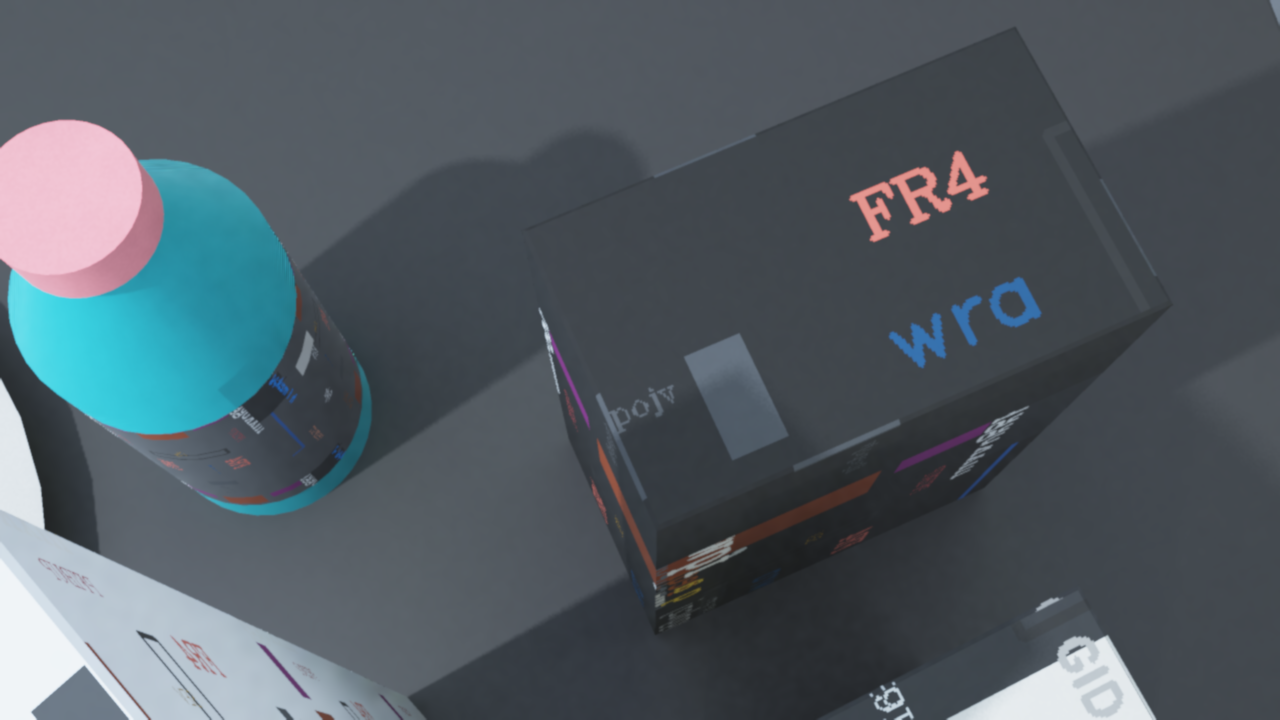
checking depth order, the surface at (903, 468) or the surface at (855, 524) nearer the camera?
the surface at (903, 468)
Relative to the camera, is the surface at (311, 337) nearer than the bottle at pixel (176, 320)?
nope
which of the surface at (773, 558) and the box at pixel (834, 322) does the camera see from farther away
the surface at (773, 558)
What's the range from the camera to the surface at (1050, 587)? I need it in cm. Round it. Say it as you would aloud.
forty-two centimetres
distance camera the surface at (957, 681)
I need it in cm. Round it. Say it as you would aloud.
twenty-six centimetres
